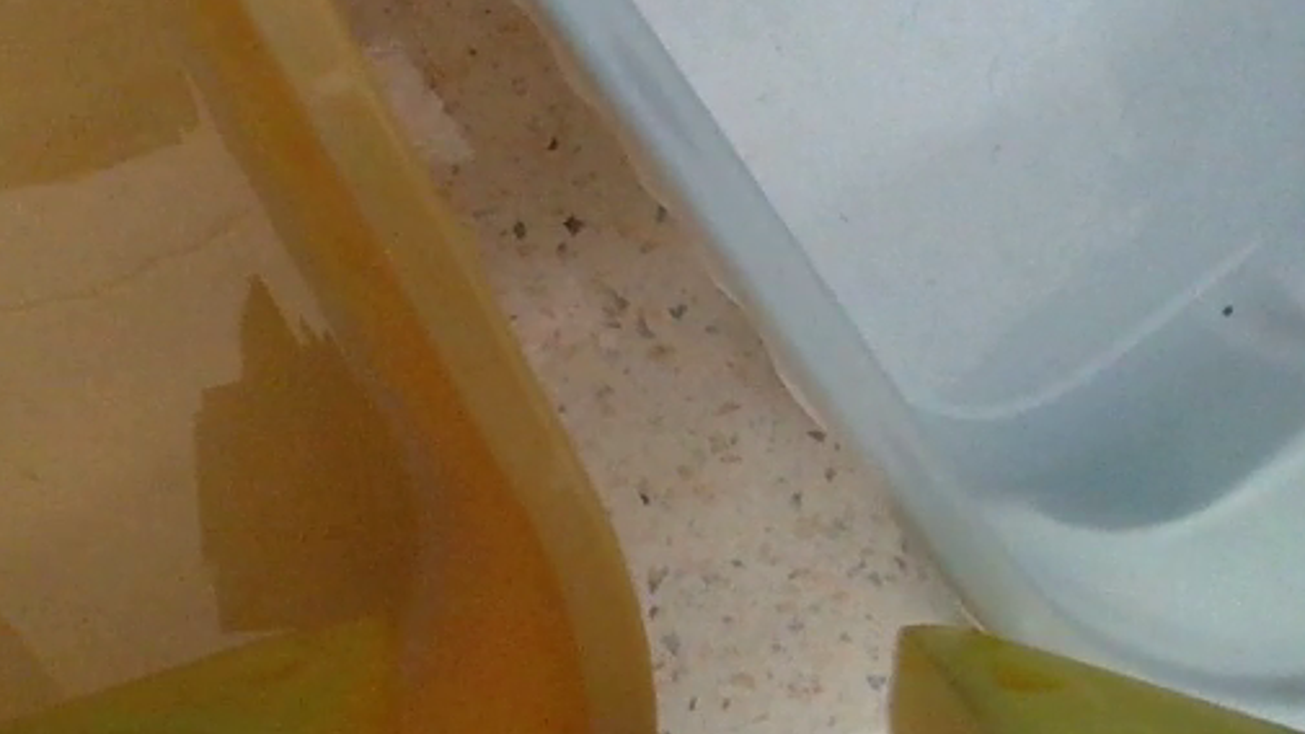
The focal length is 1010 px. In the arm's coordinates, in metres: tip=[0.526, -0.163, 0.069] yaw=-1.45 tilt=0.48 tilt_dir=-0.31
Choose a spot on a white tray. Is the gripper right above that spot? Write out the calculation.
White tray: at (967, 73)
Where the gripper would land: (579, 548)
Offset right in the image ≈ 0.056 m
Offset up in the image ≈ 0.065 m
Image right, in the arm's axes = (cos(yaw), sin(yaw)) = (cos(-1.45), sin(-1.45)) = (0.121, -0.993)
Image up, in the arm's axes = (-sin(yaw), cos(yaw)) = (0.993, 0.121)
Move = offset right × image right + offset up × image up = 0.056 × (0.121, -0.993) + 0.065 × (0.993, 0.121) = (0.071, -0.048) m
Target = tip + move = (0.526, -0.163) + (0.071, -0.048) = (0.597, -0.211) m
Length of the move = √(0.071² + (-0.048)²) = 0.086 m
Lined up (within 0.02 m)? 0.086 ≥ 0.02, so no
